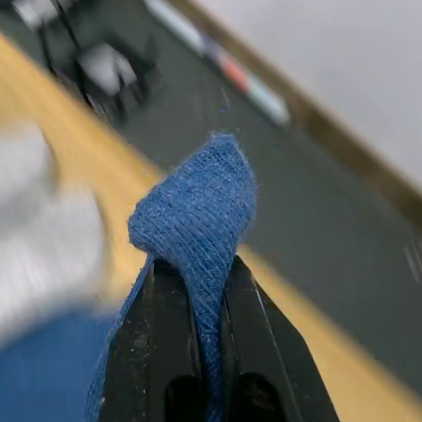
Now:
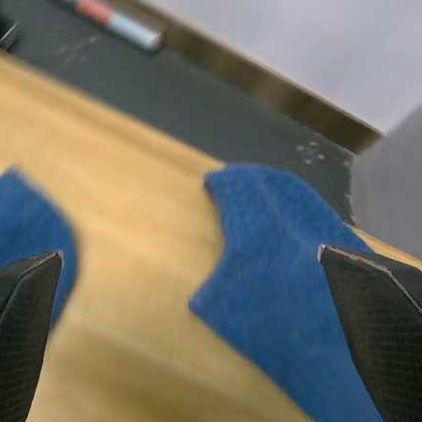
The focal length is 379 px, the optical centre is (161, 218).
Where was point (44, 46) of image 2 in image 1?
[185, 98]
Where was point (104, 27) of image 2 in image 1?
[240, 91]
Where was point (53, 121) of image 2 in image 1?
hidden
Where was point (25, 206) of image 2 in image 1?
hidden
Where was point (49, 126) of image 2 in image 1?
hidden
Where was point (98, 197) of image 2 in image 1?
hidden
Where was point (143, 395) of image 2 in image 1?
out of view
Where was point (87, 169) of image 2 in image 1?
hidden
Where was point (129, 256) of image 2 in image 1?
hidden
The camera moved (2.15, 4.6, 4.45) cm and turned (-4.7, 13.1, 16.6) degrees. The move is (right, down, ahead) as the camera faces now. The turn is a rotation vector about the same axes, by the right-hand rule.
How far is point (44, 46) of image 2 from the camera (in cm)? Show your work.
Same point in image 1: (185, 98)
Lens distortion: small
Without the rotation = (185, 98) rotated by (4.7, -13.1, -16.6) degrees = (56, 71)
Shift in y = 71 - 46 = 25 px
Pixels from centre = 71 - 218 = -147 px
Depth = (focal length * move down - pixels from centre * move ahead) / shift = (379 * 4.6 - (-147) * 4.45) / 25 = (1743.4 - (-654.15)) / 25 = 2397.55 / 25 = 95.9 cm
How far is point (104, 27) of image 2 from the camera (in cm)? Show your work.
Same point in image 1: (240, 91)
Lens distortion: small
Without the rotation = (240, 91) rotated by (4.7, -13.1, -16.6) degrees = (110, 52)
Shift in y = 52 - 27 = 25 px
Pixels from centre = 52 - 218 = -166 px
Depth = (focal length * move down - pixels from centre * move ahead) / shift = (379 * 4.6 - (-166) * 4.45) / 25 = (1743.4 - (-738.7)) / 25 = 2482.1 / 25 = 99.3 cm
